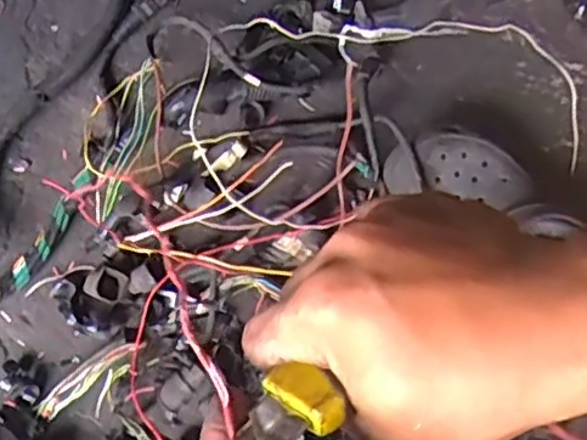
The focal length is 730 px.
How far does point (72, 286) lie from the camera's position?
787 millimetres

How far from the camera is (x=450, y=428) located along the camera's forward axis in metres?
0.231

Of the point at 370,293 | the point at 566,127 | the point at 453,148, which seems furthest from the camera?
the point at 566,127

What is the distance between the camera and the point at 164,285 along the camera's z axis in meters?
0.773

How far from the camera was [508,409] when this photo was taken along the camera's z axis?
0.741 ft

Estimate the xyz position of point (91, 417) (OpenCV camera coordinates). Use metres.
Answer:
(-0.212, 0.208, 0.760)

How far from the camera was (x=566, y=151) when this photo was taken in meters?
0.853

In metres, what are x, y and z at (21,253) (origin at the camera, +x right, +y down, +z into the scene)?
(-0.300, 0.037, 0.792)

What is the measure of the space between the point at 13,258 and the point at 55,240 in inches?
2.05

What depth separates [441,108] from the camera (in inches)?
34.73

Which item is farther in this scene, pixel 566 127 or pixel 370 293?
pixel 566 127

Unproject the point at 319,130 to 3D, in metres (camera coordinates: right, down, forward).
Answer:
(0.029, -0.102, 0.847)

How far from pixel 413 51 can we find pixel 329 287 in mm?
685

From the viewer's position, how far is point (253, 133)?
84.9cm

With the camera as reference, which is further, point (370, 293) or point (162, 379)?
point (162, 379)

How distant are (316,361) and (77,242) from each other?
0.612 meters

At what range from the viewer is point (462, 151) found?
0.769 meters

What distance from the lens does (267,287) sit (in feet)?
2.568

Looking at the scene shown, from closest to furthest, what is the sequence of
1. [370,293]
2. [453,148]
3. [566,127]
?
[370,293] < [453,148] < [566,127]

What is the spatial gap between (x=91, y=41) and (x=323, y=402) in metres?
0.709

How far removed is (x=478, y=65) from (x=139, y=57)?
1.313ft

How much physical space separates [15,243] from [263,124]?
31.3 cm

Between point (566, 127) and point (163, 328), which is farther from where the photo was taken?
point (566, 127)
